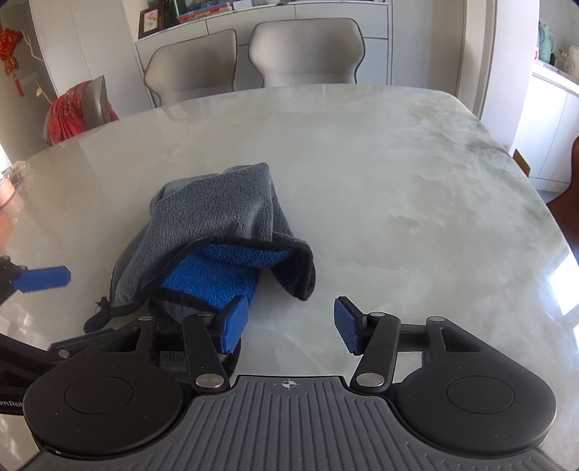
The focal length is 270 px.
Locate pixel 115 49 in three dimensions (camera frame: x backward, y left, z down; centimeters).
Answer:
(-94.6, 93.7, -102.5)

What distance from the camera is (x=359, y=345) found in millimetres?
94

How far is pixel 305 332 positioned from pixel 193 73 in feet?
3.810

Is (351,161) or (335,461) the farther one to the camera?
(351,161)

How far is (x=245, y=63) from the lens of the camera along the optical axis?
0.999 meters

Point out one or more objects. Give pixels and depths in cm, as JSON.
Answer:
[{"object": "towel", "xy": [211, 208], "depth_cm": 19.0}]

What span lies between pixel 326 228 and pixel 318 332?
0.338 feet

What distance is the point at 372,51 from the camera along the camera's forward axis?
3.223 ft

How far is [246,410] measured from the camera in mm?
48

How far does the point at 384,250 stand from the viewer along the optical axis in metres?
0.232

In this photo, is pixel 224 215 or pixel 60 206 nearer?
pixel 224 215

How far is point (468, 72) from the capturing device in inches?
34.74

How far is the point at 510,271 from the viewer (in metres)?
0.197

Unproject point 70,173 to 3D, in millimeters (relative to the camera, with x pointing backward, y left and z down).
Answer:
(-449, 497, -153)

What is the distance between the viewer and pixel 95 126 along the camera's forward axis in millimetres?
863

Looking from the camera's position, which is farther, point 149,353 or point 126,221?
point 126,221

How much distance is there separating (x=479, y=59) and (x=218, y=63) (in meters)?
1.128

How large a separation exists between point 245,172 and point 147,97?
143.5 centimetres
